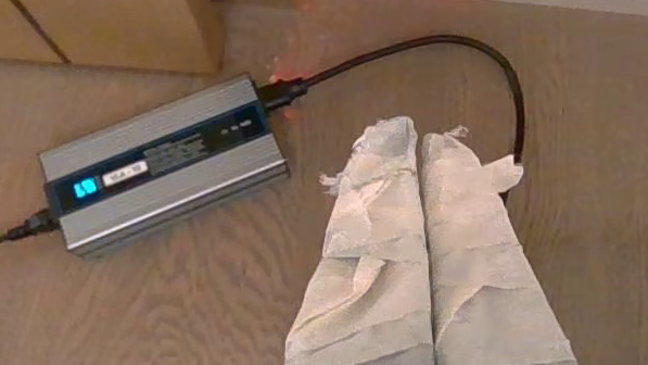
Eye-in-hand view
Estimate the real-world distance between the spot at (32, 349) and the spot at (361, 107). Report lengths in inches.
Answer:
16.6 in
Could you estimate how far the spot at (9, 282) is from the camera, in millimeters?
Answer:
738 mm
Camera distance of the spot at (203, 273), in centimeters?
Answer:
73.6 cm
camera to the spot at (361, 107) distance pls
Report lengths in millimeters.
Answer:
783 mm
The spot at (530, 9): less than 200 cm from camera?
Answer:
yes
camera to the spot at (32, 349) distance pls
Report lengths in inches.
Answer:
28.4 in
